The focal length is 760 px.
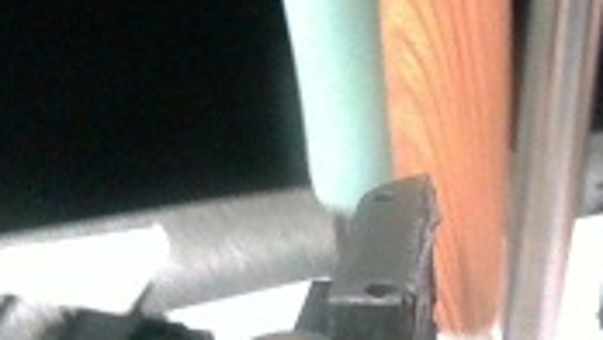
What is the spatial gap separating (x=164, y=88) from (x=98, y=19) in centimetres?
15.8

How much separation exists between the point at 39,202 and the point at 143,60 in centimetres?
33.9

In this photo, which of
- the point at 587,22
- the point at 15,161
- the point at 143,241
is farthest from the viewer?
the point at 15,161

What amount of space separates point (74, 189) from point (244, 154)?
30.6cm

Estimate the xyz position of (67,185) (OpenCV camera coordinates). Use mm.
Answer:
(-408, 31, 1453)

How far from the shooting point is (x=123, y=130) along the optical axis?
1.41 metres

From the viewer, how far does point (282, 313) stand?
55.8 centimetres

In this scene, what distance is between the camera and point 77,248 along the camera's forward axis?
0.38m

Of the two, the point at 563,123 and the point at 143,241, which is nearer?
the point at 563,123

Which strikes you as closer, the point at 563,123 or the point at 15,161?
the point at 563,123

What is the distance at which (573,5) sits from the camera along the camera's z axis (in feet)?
0.51

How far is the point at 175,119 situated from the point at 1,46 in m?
0.29

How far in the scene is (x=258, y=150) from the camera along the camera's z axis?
58.56 inches

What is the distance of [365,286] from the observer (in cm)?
7.7

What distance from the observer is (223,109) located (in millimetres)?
1425

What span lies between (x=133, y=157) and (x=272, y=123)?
0.26 m

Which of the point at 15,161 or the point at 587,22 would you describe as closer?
the point at 587,22

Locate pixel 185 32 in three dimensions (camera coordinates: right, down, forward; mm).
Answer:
(-185, -227, 1328)

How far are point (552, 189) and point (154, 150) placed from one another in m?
1.30

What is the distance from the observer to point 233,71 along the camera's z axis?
1.38m

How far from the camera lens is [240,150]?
58.31 inches

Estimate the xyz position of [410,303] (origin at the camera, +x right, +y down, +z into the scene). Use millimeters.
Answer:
(11, 13, 74)

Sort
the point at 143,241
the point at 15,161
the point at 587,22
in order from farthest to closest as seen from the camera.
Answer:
the point at 15,161 → the point at 143,241 → the point at 587,22
